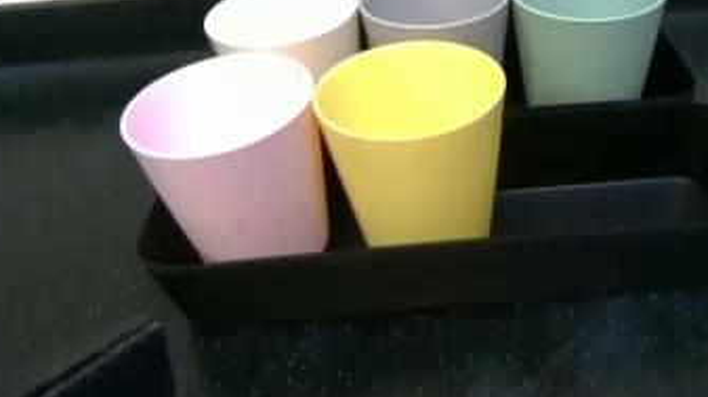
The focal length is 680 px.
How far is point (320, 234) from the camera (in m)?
0.298
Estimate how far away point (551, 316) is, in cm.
28.3
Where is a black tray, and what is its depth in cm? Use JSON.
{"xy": [637, 198], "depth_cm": 33.3}
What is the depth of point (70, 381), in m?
0.077
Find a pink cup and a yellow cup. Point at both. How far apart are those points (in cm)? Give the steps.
Pink cup: at (217, 127), depth ~ 29.8 cm
Yellow cup: at (410, 97), depth ~ 30.3 cm
Difference across the image ~ 8.6 cm
Depth difference = 30.3 - 29.8 = 0.5 cm
Distance = sqrt(difference across the image**2 + depth difference**2) = sqrt(8.6**2 + 0.5**2) = 8.6 cm
